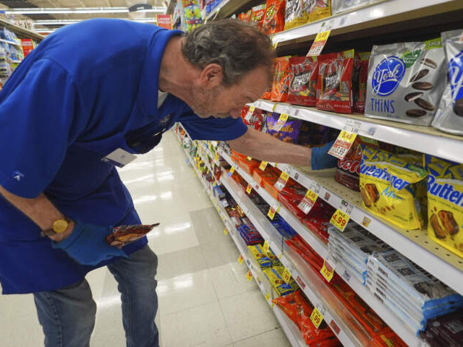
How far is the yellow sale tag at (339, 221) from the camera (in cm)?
86.9
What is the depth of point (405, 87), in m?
0.688
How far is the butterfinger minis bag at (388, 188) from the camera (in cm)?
76.0
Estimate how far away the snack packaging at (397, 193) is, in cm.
76.0
